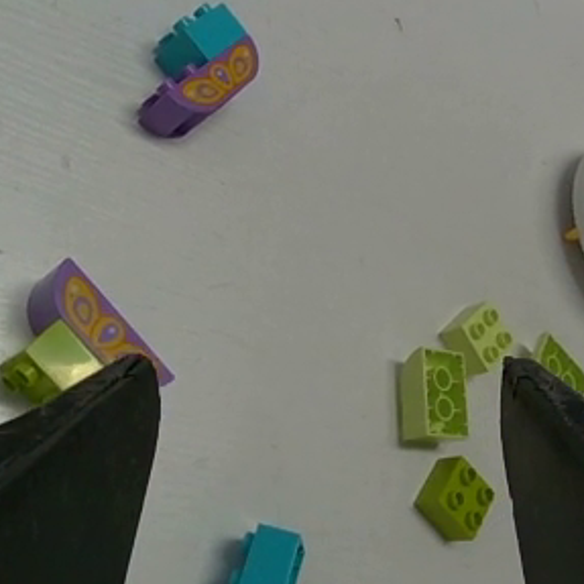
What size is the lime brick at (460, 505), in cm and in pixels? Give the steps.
Real span: about 3.8 cm
Edges: (431, 473), (480, 526)
Span in the image = sqrt((480 - 431)^2 + (526 - 473)^2) = 72 px
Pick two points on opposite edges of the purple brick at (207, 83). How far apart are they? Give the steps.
Real span: about 6.7 cm
Edges: (147, 129), (256, 47)
Span in the image = sqrt((256 - 147)^2 + (129 - 47)^2) = 136 px
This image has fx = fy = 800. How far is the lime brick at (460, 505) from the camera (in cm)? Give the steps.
Depth = focal length * real span / span in the image = 800 * 3.8 / 72 = 42.2 cm
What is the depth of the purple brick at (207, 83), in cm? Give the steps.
Depth = focal length * real span / span in the image = 800 * 6.7 / 136 = 39.4 cm
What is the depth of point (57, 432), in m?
0.102
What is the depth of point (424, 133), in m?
0.510
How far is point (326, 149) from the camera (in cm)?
45.3
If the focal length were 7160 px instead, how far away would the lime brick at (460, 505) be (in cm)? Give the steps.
Depth = focal length * real span / span in the image = 7160 * 3.8 / 72 = 377.9 cm
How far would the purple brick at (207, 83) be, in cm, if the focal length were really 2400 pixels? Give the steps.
Depth = focal length * real span / span in the image = 2400 * 6.7 / 136 = 118.2 cm
